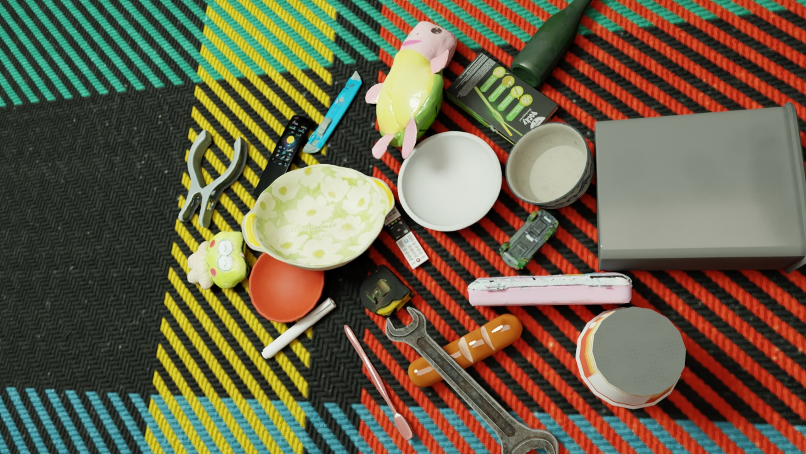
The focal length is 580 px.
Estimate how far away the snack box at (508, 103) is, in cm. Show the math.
Endpoints: (466, 66), (546, 122)
Actual size ≈ 14.4 cm
Apparent size = √((546 − 466)² + (122 − 66)²) = 98 px
Depth = focal length × actual size / apparent size = 580 × 14.4 / 98 = 85.2 cm
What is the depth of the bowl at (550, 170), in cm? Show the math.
Endpoints: (506, 165), (594, 165)
Actual size ≈ 11.9 cm
Apparent size = 594 − 506 = 88 px
Depth = focal length × actual size / apparent size = 580 × 11.9 / 88 = 78.4 cm
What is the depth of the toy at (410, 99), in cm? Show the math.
Endpoints: (454, 36), (372, 154)
Actual size ≈ 21.4 cm
Apparent size = √((454 − 372)² + (154 − 36)²) = 144 px
Depth = focal length × actual size / apparent size = 580 × 21.4 / 144 = 86.2 cm
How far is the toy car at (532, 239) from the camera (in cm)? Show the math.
Endpoints: (550, 213), (506, 264)
Actual size ≈ 9.1 cm
Apparent size = √((550 − 506)² + (264 − 213)²) = 67 px
Depth = focal length × actual size / apparent size = 580 × 9.1 / 67 = 78.8 cm
